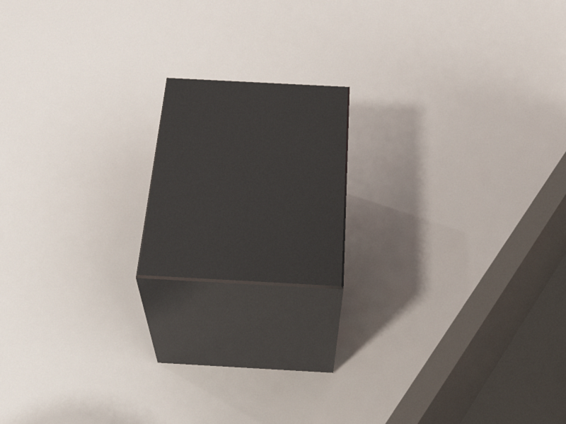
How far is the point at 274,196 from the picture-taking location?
1.197 feet

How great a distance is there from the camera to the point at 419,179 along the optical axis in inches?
18.16

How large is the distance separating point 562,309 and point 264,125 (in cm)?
15.1

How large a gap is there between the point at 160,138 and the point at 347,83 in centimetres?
14.1

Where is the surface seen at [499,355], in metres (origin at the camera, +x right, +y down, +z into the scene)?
(0.083, 0.055, 0.386)

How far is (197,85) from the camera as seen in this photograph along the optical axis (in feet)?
1.286

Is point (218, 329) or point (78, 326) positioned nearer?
point (218, 329)

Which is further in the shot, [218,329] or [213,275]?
[218,329]

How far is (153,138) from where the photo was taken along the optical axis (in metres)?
0.473

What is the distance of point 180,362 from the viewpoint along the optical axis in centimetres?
41.0

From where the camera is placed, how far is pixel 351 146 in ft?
1.544

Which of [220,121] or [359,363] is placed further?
[359,363]

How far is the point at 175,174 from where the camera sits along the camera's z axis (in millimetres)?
370

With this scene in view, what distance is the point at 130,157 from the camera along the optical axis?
46.7 cm

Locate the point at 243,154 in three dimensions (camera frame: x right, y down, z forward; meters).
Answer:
(-0.015, -0.022, 0.375)

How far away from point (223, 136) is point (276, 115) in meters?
0.022

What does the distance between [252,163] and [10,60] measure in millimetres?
185
